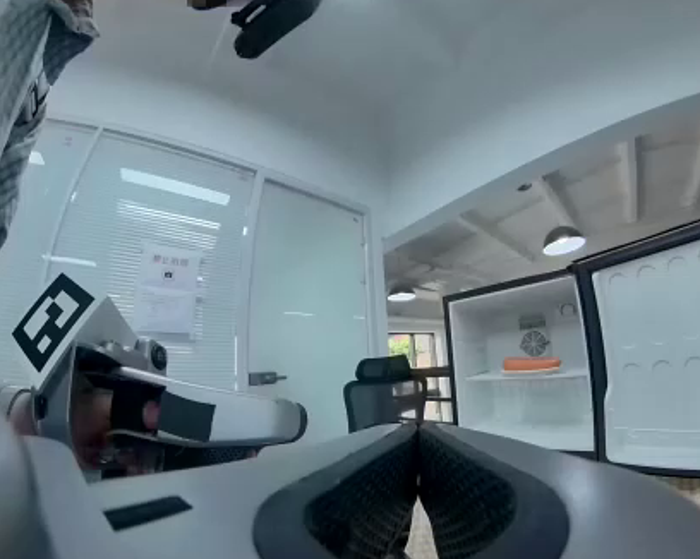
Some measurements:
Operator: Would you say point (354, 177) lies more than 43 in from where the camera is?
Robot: yes
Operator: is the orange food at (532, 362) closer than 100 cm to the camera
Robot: yes
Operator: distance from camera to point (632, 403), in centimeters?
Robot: Around 25.9 cm.
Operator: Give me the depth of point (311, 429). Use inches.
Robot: The depth is 61.0 in.
